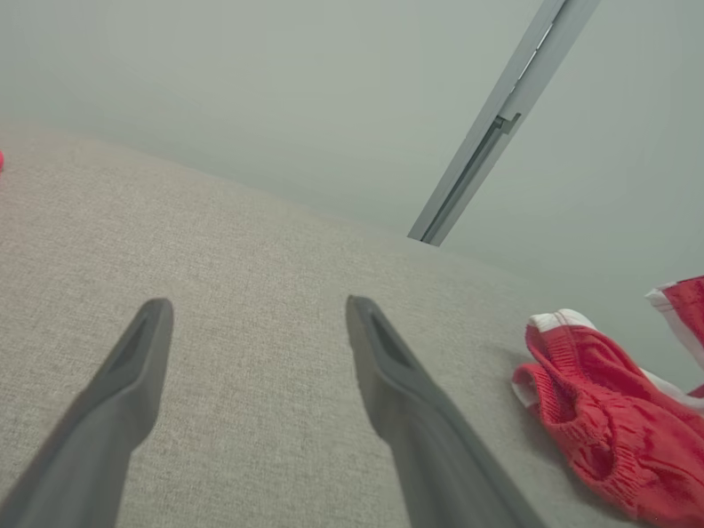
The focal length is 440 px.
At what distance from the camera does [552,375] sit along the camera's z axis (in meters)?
0.286

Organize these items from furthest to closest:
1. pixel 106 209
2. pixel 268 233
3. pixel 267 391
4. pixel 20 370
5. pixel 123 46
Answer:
1. pixel 123 46
2. pixel 268 233
3. pixel 106 209
4. pixel 267 391
5. pixel 20 370

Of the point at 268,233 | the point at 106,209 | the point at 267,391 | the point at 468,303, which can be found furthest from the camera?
the point at 468,303

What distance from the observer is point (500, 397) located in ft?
0.982

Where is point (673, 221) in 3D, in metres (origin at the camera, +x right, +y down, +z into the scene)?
(0.555, -0.073, 0.863)

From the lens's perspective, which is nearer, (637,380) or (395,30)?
(637,380)

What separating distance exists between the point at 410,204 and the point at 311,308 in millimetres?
523

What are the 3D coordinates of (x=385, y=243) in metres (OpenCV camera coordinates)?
(0.031, -0.021, 0.445)

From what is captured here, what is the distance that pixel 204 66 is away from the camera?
601 mm

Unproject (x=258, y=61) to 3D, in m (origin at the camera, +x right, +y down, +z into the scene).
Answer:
(-0.133, -0.288, 0.612)

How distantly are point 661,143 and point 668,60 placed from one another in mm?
128

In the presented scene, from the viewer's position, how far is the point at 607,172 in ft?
2.621

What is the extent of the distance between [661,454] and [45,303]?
1.114 ft

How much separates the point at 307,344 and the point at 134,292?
0.345 ft

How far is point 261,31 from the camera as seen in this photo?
0.594m

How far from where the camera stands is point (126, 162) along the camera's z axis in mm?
372

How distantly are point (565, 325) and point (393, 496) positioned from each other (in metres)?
0.172

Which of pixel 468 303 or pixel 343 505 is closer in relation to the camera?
pixel 343 505

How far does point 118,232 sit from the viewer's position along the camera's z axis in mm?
268

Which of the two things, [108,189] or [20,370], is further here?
[108,189]

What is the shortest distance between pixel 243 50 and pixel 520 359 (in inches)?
20.72

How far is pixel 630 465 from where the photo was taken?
0.255 meters

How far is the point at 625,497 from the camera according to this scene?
9.86 inches
